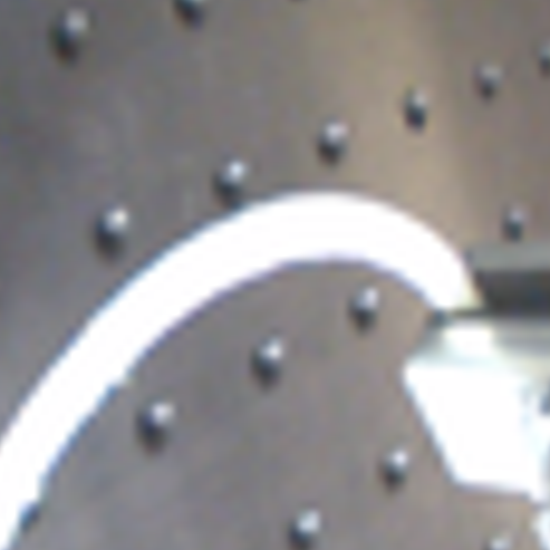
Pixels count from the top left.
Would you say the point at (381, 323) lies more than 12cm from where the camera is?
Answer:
yep
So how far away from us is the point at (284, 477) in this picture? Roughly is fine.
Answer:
The depth is 19cm.
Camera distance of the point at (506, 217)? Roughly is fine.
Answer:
It's about 24cm away.
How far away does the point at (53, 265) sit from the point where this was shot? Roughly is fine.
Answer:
It's roughly 16cm from the lens.
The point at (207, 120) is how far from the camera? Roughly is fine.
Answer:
That's 18cm.
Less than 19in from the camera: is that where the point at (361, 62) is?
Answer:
yep
